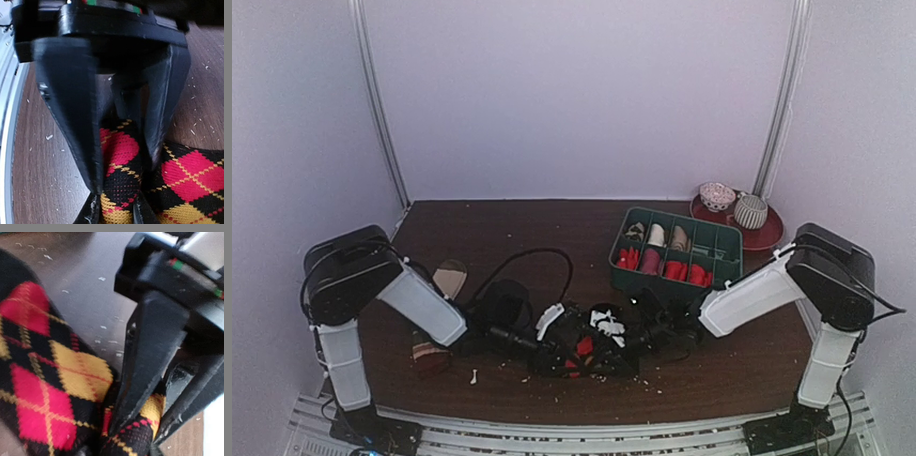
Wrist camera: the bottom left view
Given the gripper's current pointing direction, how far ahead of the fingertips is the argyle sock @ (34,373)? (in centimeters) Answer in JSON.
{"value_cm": 2.7}
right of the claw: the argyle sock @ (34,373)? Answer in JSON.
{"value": false}
